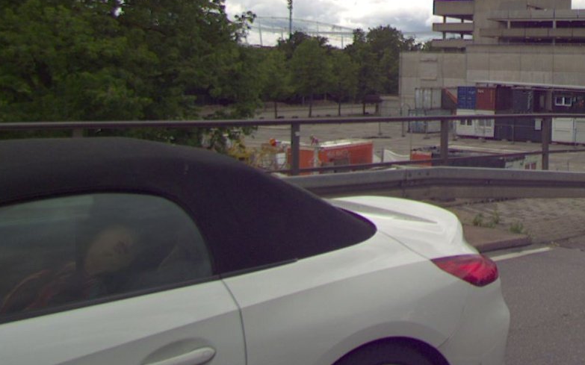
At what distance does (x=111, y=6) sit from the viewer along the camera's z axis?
57.5ft

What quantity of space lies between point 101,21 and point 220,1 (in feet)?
13.2

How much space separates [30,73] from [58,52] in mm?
4796

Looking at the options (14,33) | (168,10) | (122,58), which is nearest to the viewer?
(14,33)

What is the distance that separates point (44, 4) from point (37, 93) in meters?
1.79

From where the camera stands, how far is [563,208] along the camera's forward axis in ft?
29.1

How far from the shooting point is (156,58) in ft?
55.4

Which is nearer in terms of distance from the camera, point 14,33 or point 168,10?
point 14,33

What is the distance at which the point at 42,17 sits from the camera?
15.5m

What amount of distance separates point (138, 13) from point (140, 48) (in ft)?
4.10

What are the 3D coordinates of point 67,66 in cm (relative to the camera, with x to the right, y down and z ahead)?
(-524, -275, 1908)

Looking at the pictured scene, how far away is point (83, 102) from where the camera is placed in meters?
15.5

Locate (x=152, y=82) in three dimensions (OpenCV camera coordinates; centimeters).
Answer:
(-328, -236, 1885)

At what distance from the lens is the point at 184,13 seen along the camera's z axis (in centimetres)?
1850

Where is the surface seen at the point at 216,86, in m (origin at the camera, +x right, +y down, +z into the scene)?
(-1.67, -2.12, 17.53)

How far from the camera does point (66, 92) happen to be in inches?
610

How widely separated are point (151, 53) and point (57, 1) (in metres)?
3.22

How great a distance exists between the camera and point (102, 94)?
14678mm

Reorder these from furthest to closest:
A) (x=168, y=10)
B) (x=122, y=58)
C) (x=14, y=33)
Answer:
(x=168, y=10) > (x=122, y=58) > (x=14, y=33)

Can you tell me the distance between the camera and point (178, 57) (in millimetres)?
18289

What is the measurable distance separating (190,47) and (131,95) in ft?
7.07
